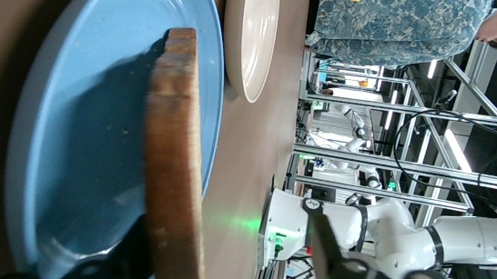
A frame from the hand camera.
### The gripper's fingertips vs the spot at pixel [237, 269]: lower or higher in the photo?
higher

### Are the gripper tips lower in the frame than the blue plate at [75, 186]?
yes

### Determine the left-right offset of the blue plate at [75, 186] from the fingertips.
left 2.9 inches

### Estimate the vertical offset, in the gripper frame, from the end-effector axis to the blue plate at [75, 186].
up 0.8 inches

